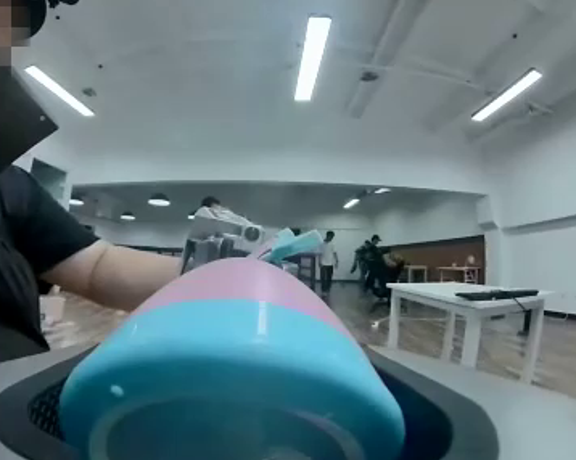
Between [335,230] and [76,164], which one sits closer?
[76,164]

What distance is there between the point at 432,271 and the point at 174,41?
32.012ft

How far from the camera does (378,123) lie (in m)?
6.078

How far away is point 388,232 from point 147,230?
27.373 ft

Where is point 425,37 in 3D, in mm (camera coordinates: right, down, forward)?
(2534, -3216, 3450)

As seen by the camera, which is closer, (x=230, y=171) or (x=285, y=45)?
(x=285, y=45)

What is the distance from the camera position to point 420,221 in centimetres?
816.3

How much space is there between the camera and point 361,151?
6057 millimetres

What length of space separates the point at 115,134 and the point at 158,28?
3.499 meters

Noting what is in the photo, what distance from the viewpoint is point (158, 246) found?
7599 mm

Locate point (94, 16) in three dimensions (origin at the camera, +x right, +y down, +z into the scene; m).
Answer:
(-3.009, -3.678, 2.422)

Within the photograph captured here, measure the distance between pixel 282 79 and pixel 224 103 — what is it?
5.289 feet

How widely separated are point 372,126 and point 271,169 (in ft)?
9.445

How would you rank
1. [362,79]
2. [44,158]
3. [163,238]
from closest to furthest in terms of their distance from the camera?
[362,79], [44,158], [163,238]

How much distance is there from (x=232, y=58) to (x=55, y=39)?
3540mm

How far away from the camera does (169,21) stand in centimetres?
302.1

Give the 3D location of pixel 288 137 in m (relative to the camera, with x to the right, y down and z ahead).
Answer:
(0.072, -2.278, 5.856)

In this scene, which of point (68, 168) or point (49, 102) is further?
point (68, 168)

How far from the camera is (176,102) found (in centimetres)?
524.8

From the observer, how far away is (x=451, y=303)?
1397 millimetres

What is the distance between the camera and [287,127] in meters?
5.832

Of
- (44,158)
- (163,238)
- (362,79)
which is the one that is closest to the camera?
(362,79)

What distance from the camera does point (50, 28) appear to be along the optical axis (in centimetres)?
221.7
